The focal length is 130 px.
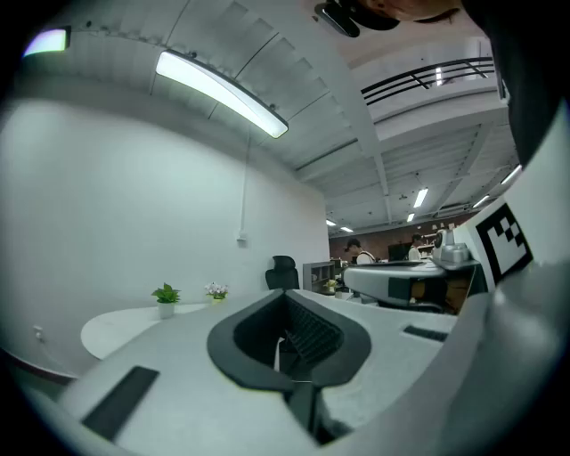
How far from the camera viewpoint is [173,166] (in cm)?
90.6

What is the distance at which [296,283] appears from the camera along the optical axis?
1415 millimetres

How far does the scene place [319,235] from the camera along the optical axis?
94.51 inches

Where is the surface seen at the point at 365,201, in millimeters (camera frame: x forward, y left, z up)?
(3202, -2145, 644)

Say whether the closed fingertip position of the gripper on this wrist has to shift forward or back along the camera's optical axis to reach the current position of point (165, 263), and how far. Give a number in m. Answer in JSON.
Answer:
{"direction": "forward", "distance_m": 0.631}

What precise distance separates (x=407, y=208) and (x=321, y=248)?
3622mm

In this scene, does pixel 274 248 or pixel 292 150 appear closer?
pixel 274 248

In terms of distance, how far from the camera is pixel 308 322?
76 millimetres

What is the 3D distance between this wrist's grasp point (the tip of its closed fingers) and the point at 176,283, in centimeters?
106.8

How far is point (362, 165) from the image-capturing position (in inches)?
79.99

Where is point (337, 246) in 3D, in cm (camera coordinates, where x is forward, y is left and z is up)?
(410.4, -172.1, -64.7)

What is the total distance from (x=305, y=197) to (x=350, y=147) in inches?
43.77

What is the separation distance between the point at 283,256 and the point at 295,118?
1.610m

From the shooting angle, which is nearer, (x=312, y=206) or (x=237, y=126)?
(x=237, y=126)

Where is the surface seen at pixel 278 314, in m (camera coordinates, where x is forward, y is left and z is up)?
(0.094, 0.005, -0.069)

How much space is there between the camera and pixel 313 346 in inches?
2.69

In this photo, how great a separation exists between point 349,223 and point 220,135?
438.1cm

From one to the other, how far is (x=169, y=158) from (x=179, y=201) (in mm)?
422

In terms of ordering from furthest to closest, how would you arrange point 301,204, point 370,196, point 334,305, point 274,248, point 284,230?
point 370,196 → point 301,204 → point 284,230 → point 274,248 → point 334,305

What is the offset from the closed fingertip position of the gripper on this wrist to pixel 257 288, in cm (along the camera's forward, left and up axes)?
(112.3, 26.5, -55.4)

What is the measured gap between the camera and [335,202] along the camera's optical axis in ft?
10.710

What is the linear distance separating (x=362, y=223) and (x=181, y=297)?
200.99 inches

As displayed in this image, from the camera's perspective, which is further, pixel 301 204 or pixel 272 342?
pixel 301 204

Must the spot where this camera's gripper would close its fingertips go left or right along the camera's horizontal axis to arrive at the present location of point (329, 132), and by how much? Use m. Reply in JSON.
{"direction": "right", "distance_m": 0.574}

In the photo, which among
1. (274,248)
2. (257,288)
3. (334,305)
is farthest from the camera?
(274,248)

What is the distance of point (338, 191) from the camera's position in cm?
281.2

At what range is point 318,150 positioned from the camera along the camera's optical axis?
1.825 meters
